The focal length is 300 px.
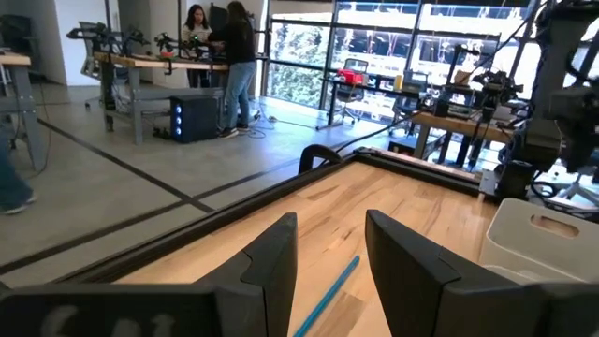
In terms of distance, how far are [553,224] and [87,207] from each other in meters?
2.446

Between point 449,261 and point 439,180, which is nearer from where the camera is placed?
point 449,261

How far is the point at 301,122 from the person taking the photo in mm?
5158

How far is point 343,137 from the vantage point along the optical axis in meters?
4.561

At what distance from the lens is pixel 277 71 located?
535.0 centimetres

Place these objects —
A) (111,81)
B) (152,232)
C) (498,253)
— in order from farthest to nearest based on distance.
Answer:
(111,81)
(152,232)
(498,253)

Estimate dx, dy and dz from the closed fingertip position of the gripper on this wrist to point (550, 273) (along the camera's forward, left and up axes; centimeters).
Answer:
(18.7, -23.5, -8.1)

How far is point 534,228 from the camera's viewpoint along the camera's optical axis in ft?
1.446

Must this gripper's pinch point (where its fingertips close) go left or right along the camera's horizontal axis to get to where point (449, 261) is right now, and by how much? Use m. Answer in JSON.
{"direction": "right", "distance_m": 0.023}

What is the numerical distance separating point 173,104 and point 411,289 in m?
3.790

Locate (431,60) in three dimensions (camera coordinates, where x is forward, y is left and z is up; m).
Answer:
(4.185, -1.792, 1.553)

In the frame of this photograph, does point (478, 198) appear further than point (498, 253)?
Yes

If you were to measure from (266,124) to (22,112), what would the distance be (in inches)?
117.67

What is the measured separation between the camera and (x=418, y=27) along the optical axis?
4.167 meters

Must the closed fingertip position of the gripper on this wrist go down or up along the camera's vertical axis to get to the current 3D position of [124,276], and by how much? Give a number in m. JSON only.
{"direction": "down", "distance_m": 0.093}

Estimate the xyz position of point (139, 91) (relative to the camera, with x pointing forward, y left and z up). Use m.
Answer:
(3.352, 1.811, 0.902)

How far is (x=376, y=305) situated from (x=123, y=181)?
264.6 cm

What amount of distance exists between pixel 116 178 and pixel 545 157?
2.800 meters

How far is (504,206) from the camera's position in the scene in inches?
17.87

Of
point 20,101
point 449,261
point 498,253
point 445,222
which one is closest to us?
point 449,261

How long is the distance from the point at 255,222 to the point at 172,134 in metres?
3.495

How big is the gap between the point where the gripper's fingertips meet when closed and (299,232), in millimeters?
349

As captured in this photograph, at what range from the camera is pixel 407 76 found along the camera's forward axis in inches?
171.49

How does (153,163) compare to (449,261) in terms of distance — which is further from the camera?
(153,163)

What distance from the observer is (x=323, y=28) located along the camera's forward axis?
4780 mm

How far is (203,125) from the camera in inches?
144.72

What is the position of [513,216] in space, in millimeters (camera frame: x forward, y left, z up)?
(454, -318, -67)
